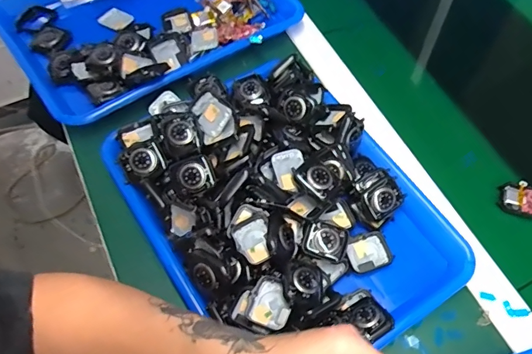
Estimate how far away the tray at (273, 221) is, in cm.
40.0
